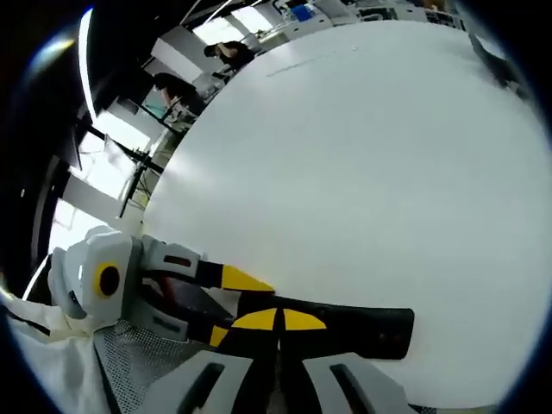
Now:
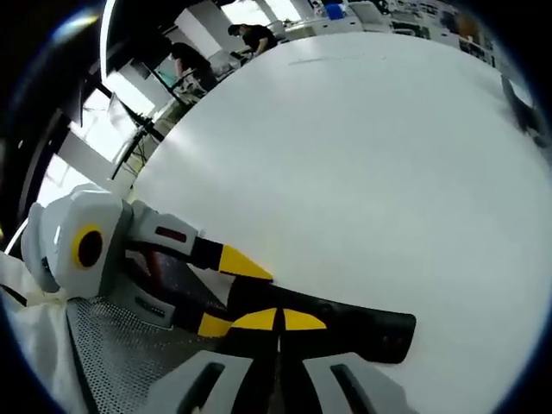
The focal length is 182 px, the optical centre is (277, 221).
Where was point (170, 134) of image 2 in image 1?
[169, 164]
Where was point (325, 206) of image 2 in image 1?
[313, 211]
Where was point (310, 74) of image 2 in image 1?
[286, 82]
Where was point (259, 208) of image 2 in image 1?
[254, 224]
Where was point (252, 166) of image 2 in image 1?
[243, 185]
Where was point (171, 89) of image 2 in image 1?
[161, 120]
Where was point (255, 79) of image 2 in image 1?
[238, 97]
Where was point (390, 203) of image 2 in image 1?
[376, 196]
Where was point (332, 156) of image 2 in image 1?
[314, 160]
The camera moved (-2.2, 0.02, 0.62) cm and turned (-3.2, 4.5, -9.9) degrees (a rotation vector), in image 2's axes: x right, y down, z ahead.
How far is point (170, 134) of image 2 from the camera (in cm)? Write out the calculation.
In image 1: (169, 164)
Lens distortion: too large to triangulate
Estimated depth ≈ 60.4 cm
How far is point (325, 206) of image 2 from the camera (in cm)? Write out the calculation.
In image 1: (313, 211)
Lens distortion: small
With the camera's turn undone = (313, 211) rotated by (3.2, -4.5, 9.9) degrees = (301, 206)
Shift in x = 301 − 325 = -24 px
Pixels from centre = 301 − 277 = 24 px
Depth = (focal length × move right − pixels from centre × move ahead) / shift = (182 × (-2.2) − 24 × 0.62) / (-24) = (-400.4 − 14.88) / (-24) = -415.28 / (-24) = 17.3 cm
